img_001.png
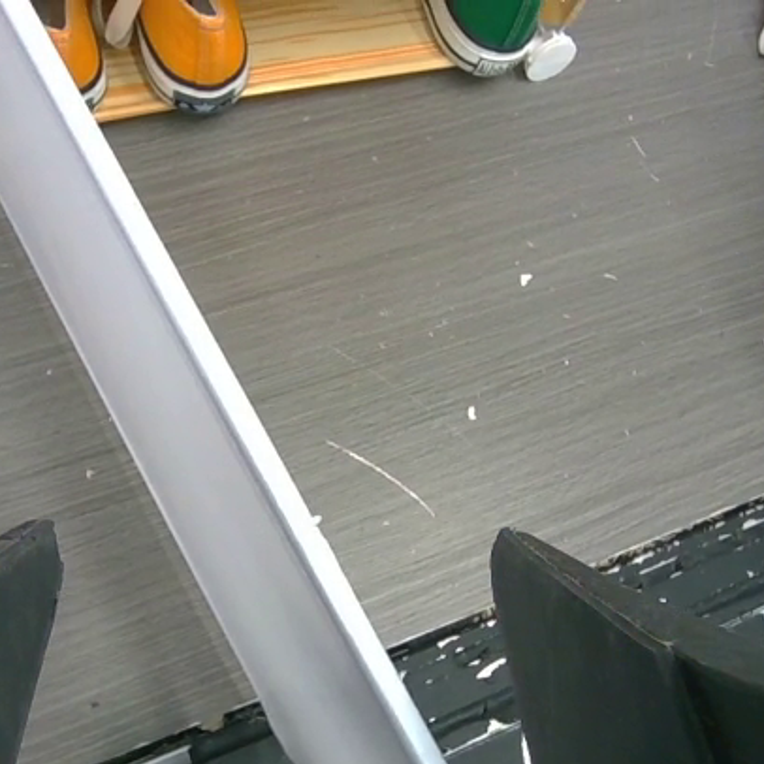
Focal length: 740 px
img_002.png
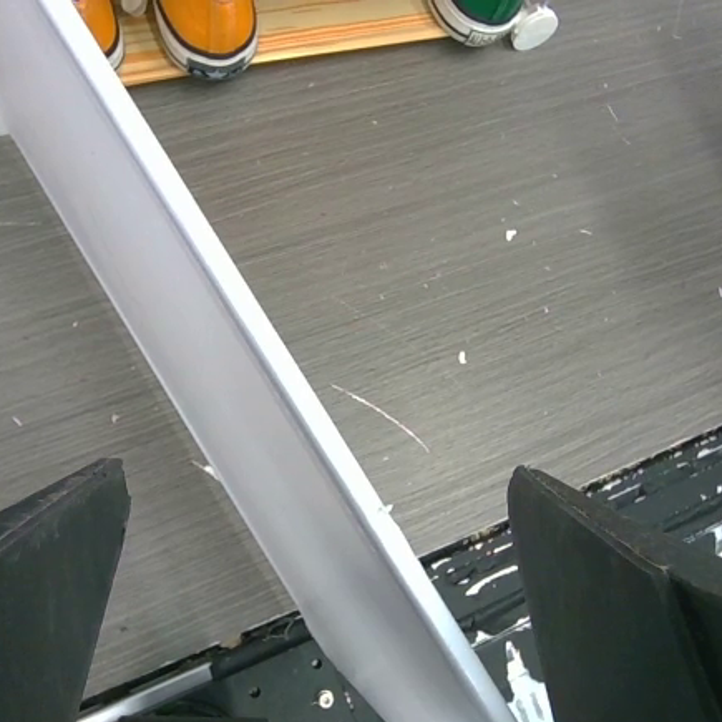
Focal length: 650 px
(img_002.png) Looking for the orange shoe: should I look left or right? left
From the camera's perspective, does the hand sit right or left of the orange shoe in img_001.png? right
